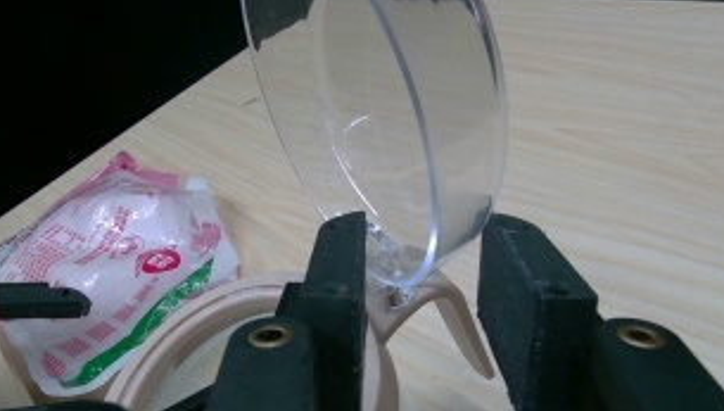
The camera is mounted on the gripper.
What is the depth value of pixel (x=200, y=250)? Report lengths in mm. Answer: roughly 275mm
Nearer to camera: pixel (x=502, y=27), or pixel (x=164, y=77)? Answer: pixel (x=502, y=27)
How far do you reckon pixel (x=200, y=250) is from pixel (x=582, y=402)? Report lengths in mm. Answer: roughly 234mm
Please tell me the depth of pixel (x=580, y=305) as seen from the camera. Report lengths in mm. Answer: roughly 70mm
Estimate the camera's range to pixel (x=24, y=293). Report lengths in mm. Answer: roughly 243mm
